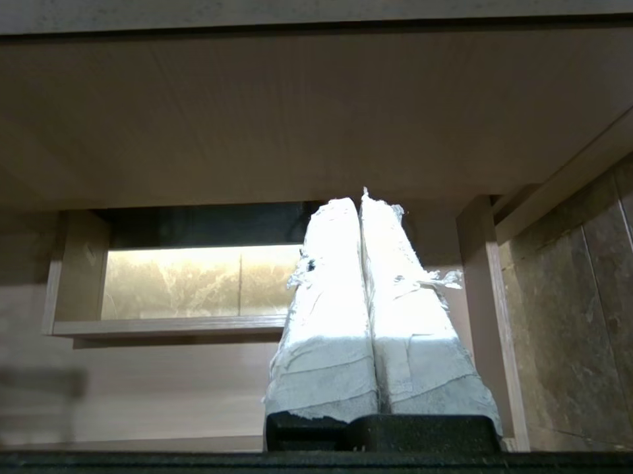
Q1. I need to know if the point at (523, 125) is closer than 1 m to the camera.
A1. yes

Q2. I need to know if the point at (339, 189) is closer than 0.77 m to the camera.
A2. yes

Q3. I need to know if the point at (50, 384) is closer than 0.4 m to the camera.
A3. no

Q4. I need to know if the point at (559, 297) is closer than 1 m to the camera.
A4. yes

Q5. I need to know if the point at (472, 149) is closer than 0.3 m to the camera.
A5. no

